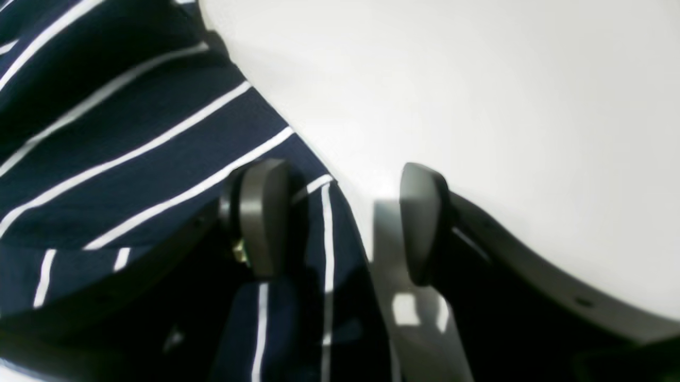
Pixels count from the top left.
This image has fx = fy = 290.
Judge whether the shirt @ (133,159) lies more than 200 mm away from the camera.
No.

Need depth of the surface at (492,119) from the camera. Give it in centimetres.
Around 12.8 cm.

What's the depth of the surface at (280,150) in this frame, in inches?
Around 4.6 in.

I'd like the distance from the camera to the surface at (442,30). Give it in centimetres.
Around 13.1 cm.

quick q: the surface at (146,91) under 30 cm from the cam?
Yes.

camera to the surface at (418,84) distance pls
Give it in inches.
Around 5.1 in.

